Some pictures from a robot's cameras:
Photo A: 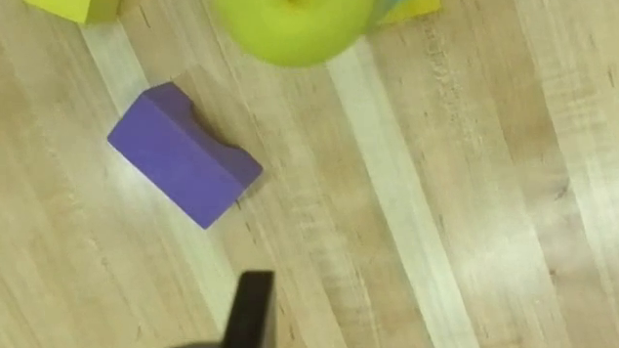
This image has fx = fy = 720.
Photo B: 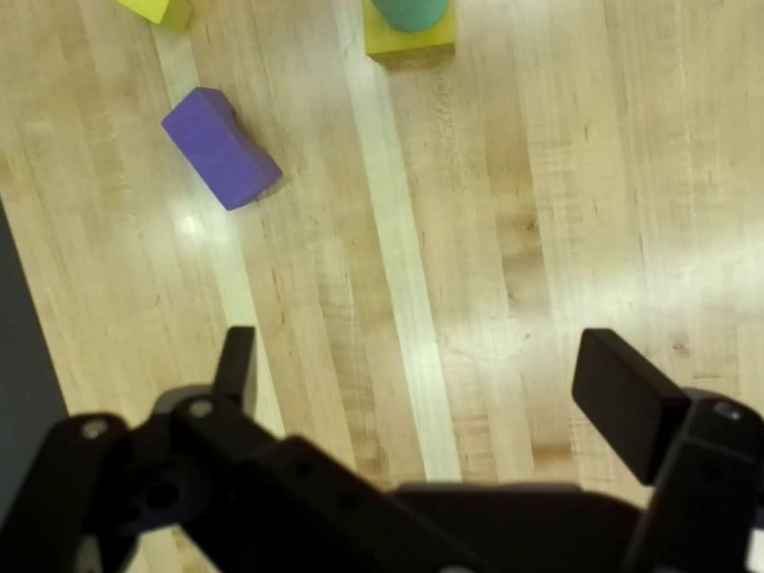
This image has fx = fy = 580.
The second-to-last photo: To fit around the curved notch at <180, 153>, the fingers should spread 1.7 in.
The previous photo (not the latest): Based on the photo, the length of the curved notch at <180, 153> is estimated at 3.0 in.
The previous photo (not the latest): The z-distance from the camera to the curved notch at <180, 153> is 15.4 in.
